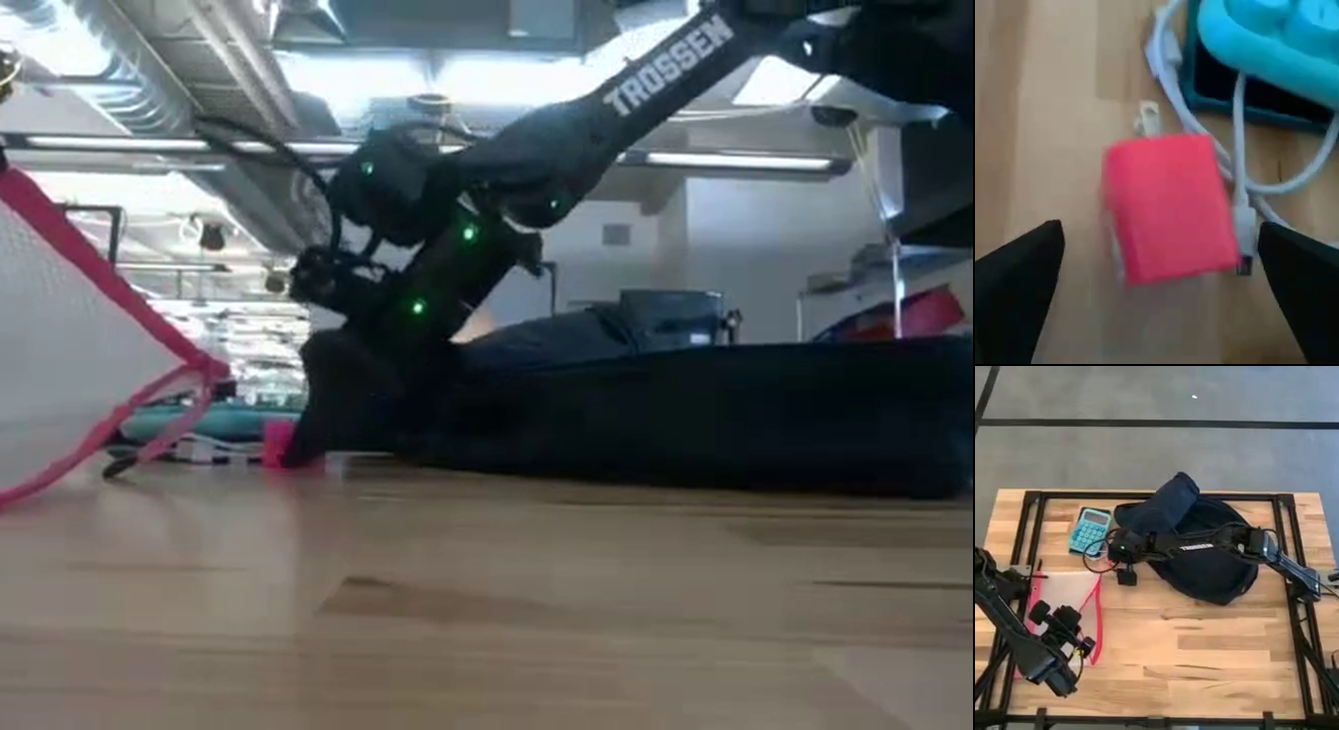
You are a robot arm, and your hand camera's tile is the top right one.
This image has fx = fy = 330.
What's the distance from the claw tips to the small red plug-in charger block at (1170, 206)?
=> 1.8 centimetres
